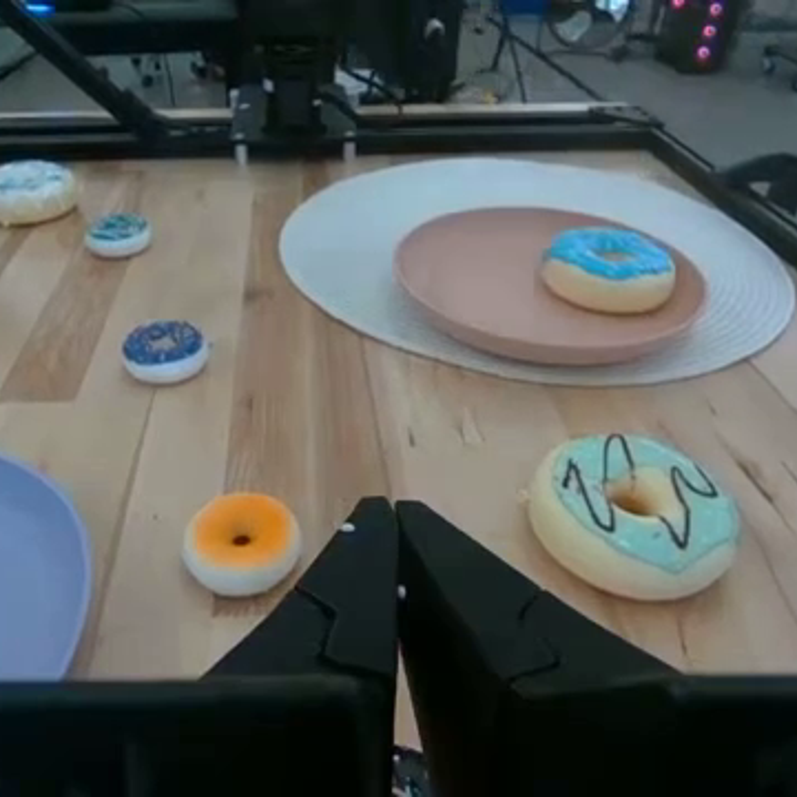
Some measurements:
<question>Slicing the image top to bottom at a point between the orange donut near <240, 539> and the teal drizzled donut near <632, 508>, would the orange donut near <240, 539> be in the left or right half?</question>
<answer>Left</answer>
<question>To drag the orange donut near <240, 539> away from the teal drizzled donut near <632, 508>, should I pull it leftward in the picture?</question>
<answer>Yes</answer>
